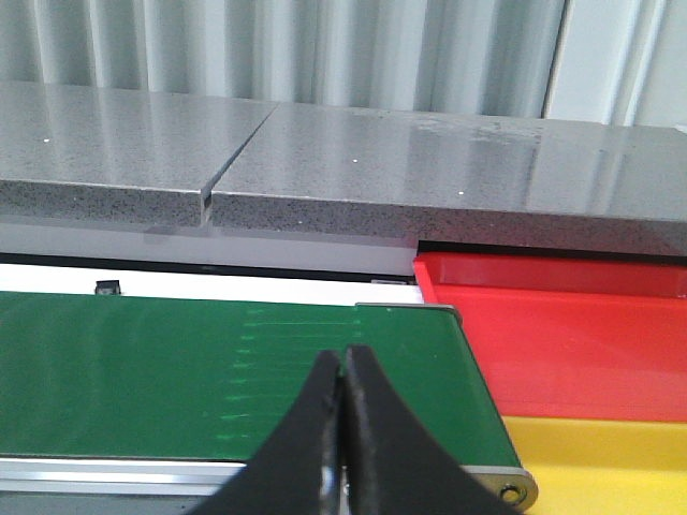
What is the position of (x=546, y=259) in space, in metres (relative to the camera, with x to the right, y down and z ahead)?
(0.218, 0.015, 0.561)

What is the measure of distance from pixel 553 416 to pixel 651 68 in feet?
3.06

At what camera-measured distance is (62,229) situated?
0.55 metres

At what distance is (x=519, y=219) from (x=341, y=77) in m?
0.65

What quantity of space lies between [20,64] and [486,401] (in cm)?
118.5

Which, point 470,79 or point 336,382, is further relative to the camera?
point 470,79

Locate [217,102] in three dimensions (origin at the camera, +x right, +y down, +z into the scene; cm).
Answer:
(-23.7, -27.5, 102.3)

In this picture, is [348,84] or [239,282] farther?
[348,84]

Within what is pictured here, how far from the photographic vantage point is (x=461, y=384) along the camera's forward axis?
31.3cm

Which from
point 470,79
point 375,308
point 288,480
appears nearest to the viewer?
point 288,480

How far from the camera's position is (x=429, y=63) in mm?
1070

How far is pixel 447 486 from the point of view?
0.07 meters

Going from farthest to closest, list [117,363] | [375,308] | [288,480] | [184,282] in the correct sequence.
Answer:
[184,282]
[375,308]
[117,363]
[288,480]

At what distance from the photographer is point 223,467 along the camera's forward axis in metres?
0.25

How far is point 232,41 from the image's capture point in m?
1.07

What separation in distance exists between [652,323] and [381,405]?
53.4 centimetres

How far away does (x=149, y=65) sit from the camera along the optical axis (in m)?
1.08

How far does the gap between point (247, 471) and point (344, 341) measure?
0.28 m

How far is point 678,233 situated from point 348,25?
2.389 ft

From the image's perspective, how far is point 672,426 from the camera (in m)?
0.34

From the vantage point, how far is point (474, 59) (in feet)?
3.39

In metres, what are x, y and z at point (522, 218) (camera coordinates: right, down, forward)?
(0.182, -0.027, 0.531)

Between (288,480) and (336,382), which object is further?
(336,382)
